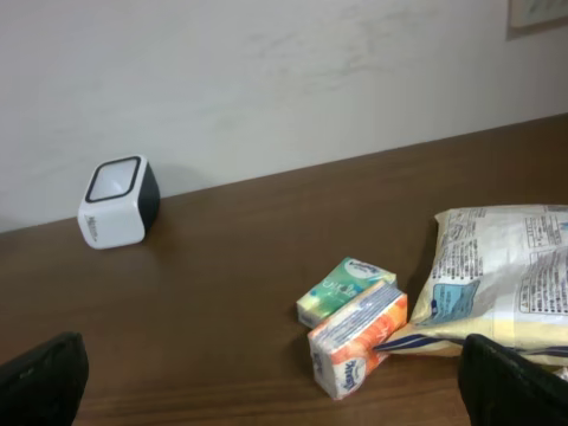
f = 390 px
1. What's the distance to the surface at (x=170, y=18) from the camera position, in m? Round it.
0.51
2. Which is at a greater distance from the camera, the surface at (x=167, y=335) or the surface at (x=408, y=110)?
surface at (x=408, y=110)
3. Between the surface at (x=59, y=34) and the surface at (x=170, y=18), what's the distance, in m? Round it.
0.16
